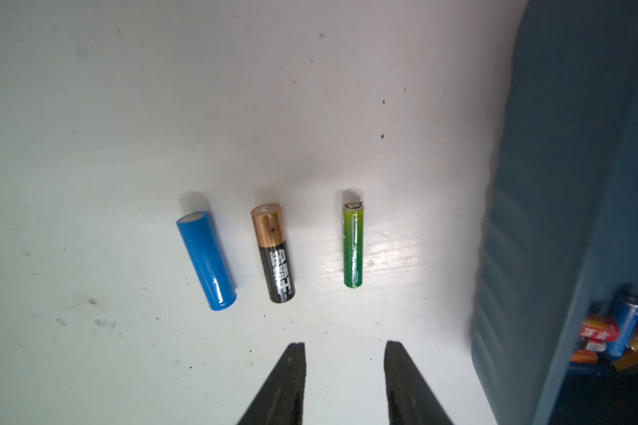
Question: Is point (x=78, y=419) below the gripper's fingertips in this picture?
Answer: yes

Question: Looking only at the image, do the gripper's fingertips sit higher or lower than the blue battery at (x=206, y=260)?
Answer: lower

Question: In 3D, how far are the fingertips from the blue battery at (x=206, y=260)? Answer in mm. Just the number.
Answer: 78

